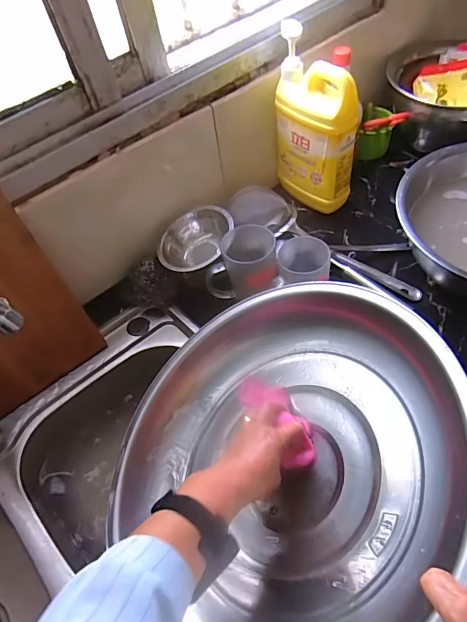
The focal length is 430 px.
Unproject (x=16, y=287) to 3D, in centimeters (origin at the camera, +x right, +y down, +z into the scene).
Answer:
(-28.4, -2.8, 59.9)

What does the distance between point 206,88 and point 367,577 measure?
0.70 meters

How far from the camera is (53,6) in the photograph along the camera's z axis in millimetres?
549

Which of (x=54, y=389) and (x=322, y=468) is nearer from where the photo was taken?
(x=322, y=468)

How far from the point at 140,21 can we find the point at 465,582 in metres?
0.76

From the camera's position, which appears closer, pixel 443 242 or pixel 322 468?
pixel 322 468

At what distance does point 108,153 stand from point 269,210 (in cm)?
27.0

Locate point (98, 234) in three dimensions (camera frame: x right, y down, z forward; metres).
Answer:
(-0.211, -0.117, 0.717)

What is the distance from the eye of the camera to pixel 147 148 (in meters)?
0.68

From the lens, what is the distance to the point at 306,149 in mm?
760

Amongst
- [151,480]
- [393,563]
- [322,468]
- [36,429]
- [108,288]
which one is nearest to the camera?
[393,563]

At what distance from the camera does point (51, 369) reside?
26.79 inches

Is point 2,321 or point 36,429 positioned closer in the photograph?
point 2,321

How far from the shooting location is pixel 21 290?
604 millimetres

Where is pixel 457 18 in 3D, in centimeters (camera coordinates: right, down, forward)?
(53.3, -68.8, 104.8)

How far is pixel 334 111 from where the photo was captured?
677 millimetres

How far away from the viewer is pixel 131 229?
74.6 cm

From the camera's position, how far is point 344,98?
0.67 meters

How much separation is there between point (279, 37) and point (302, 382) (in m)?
0.56

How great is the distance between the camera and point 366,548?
0.39 m

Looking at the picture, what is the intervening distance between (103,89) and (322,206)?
1.344 ft

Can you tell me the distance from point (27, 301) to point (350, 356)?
0.44 meters

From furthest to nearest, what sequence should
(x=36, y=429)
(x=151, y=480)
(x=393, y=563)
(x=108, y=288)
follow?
(x=108, y=288) > (x=36, y=429) > (x=151, y=480) > (x=393, y=563)
